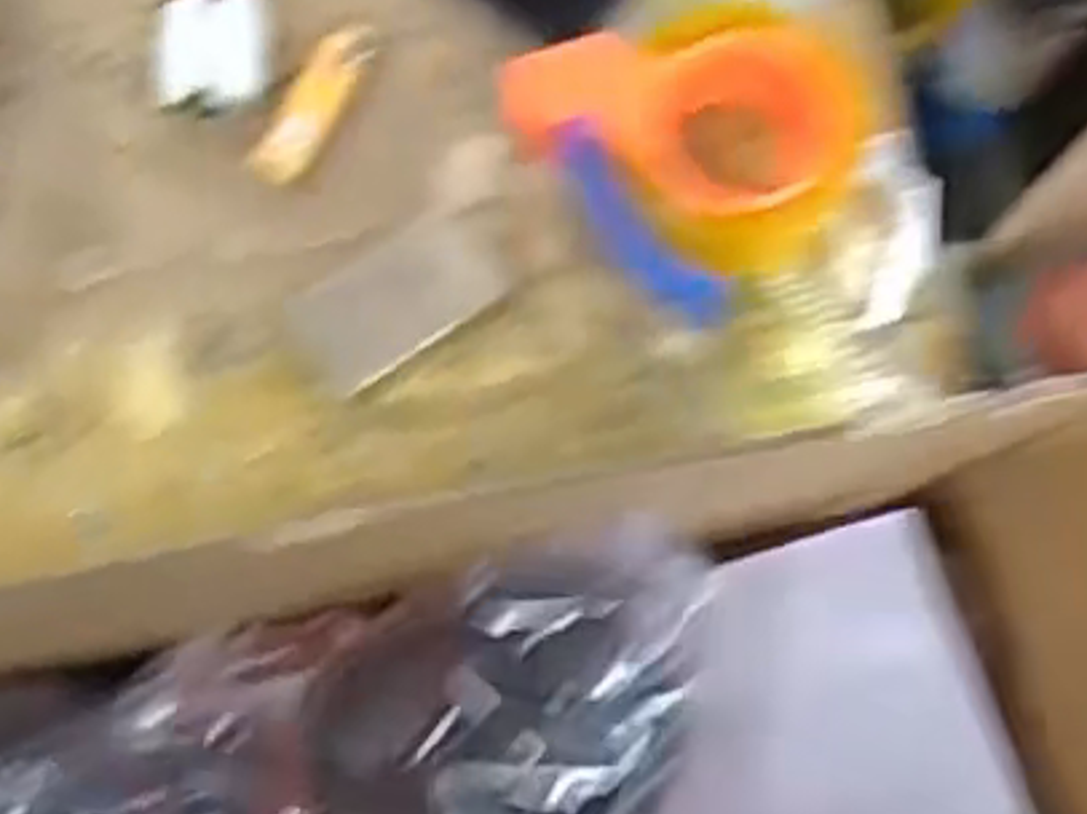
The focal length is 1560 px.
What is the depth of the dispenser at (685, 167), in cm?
68.4
